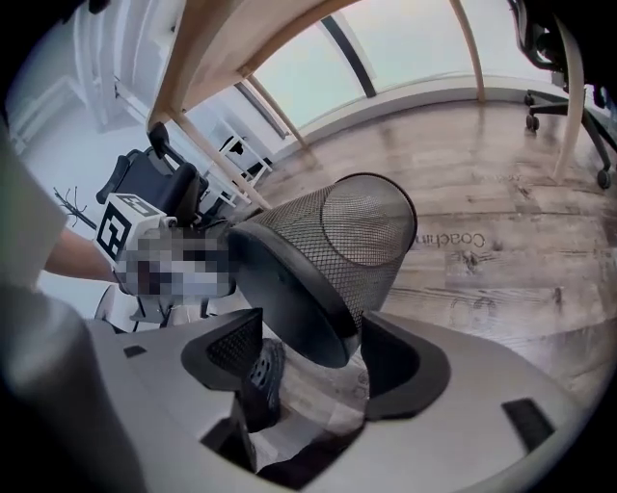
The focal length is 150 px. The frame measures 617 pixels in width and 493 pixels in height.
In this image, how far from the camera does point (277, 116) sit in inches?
46.40

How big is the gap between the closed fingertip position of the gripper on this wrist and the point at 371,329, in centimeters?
5.5

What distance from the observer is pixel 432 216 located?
0.32m

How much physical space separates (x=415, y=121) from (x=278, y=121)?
4.220 feet

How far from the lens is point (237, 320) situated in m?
0.06

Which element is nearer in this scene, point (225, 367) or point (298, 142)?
point (225, 367)

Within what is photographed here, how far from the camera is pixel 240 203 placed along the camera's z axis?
127.0cm

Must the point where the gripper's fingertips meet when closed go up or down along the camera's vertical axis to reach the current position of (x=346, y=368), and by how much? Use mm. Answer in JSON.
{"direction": "down", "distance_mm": 241}

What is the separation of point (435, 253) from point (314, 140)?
112.7 cm

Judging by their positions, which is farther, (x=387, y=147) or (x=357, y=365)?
(x=387, y=147)

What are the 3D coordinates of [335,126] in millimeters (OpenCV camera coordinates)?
(180, -815, 863)

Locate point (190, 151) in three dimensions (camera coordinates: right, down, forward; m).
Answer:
(-1.284, -0.974, 1.157)

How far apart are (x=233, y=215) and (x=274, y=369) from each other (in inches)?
48.76

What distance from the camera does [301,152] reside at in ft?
3.44

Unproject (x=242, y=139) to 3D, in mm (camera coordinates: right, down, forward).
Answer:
(-559, -858, 1004)

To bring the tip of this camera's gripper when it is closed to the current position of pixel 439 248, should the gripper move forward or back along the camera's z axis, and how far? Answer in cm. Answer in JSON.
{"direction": "forward", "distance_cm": 17.0}

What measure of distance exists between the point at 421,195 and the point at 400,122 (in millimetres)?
550

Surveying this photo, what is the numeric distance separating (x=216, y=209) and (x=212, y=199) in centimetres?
13.6

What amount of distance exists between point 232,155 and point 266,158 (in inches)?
14.76

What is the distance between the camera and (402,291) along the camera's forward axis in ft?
0.95

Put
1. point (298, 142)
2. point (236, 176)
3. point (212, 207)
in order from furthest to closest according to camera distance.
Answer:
1. point (212, 207)
2. point (298, 142)
3. point (236, 176)

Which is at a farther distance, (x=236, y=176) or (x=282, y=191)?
(x=282, y=191)

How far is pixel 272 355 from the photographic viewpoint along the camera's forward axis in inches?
13.24

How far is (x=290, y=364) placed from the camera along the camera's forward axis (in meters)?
0.34

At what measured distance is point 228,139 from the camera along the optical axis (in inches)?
39.66

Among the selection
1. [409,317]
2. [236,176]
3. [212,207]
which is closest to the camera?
[409,317]

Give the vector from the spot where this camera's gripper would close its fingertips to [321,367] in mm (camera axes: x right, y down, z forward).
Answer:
(37, 262, 190)
